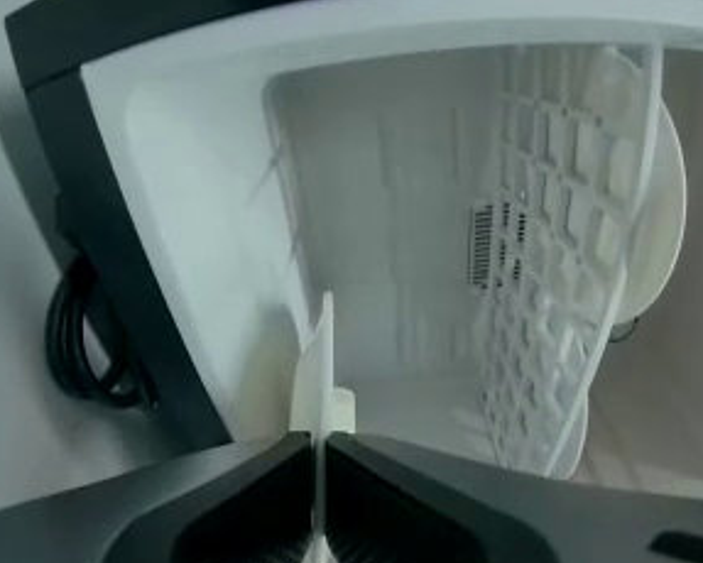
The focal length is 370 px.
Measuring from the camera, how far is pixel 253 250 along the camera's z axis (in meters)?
0.168

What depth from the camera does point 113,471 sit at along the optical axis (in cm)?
13.7

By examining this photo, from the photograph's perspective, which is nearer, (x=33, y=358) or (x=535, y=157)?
(x=33, y=358)

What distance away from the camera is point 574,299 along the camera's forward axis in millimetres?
193

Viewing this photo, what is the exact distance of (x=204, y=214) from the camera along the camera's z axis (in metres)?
0.119

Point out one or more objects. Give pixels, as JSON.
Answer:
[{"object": "black cord", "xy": [96, 334]}]

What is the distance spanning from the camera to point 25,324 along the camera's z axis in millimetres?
103

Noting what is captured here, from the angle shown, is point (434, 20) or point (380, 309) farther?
point (380, 309)

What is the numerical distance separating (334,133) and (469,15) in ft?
0.719

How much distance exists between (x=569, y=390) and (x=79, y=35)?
10.56 inches

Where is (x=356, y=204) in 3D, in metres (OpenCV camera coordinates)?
(0.005, -0.066, 0.310)

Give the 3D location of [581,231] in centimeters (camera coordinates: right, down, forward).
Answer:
(12.0, -2.5, 17.8)

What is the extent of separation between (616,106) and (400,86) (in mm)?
166

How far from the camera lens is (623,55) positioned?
4.58 inches

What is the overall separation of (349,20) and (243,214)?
10.5 cm

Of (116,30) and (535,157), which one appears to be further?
(535,157)

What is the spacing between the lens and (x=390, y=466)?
85 millimetres

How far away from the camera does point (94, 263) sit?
3.89 inches
